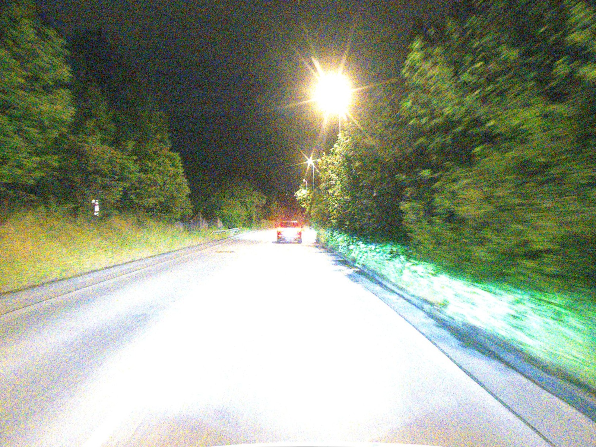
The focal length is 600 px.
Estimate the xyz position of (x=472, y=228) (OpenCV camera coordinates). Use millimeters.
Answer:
(2042, 52, 7037)

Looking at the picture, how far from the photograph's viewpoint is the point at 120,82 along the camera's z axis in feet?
89.6

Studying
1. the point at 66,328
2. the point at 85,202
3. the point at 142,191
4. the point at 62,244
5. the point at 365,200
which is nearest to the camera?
the point at 66,328

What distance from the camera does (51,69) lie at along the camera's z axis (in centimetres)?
1427

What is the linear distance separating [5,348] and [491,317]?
5903mm

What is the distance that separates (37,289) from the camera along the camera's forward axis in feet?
41.4

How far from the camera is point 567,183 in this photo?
6997 mm

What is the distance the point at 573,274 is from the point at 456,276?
1846 mm

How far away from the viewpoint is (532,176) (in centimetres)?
747

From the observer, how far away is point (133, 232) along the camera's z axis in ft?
89.6

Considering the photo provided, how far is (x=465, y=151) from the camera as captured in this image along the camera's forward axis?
11.9 metres

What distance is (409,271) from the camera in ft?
38.0

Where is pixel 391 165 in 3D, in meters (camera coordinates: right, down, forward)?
(2.49, -1.48, 15.97)

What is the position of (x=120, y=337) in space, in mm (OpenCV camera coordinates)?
(-2428, 1485, 8271)

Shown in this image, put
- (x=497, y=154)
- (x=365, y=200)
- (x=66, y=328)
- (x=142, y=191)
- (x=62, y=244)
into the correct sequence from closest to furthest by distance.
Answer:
(x=497, y=154)
(x=66, y=328)
(x=365, y=200)
(x=62, y=244)
(x=142, y=191)

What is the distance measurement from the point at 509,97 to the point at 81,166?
15.5 m

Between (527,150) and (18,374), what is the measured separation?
6236 mm

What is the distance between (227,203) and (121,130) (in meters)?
50.4

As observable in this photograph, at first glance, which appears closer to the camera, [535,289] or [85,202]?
[535,289]

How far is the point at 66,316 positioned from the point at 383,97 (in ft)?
37.0

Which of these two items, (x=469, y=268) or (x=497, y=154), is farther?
(x=497, y=154)

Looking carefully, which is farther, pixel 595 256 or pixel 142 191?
pixel 142 191

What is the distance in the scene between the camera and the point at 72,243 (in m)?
17.9
